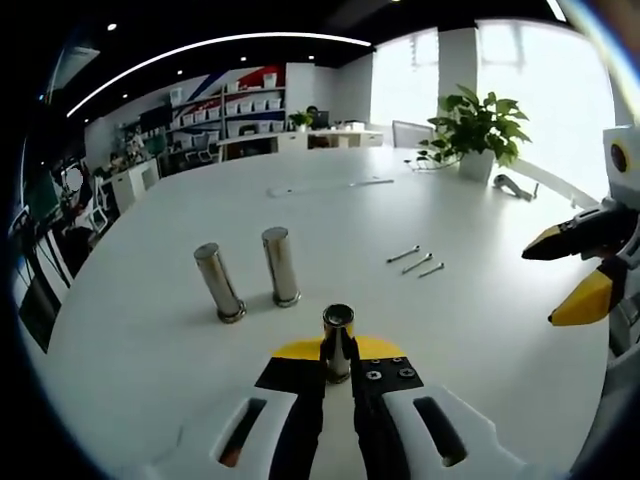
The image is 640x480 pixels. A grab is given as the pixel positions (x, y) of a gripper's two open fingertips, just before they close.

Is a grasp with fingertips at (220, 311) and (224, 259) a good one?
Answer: Yes

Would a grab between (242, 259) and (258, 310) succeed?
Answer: No

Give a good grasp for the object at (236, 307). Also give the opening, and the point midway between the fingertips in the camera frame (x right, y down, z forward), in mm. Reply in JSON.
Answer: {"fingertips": [[182, 291], [257, 272]], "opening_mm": 65, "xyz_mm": [-87, 29, 143]}

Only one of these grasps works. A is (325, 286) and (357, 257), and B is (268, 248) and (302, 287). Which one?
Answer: B

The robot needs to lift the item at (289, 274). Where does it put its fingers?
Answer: [[254, 271], [305, 263]]

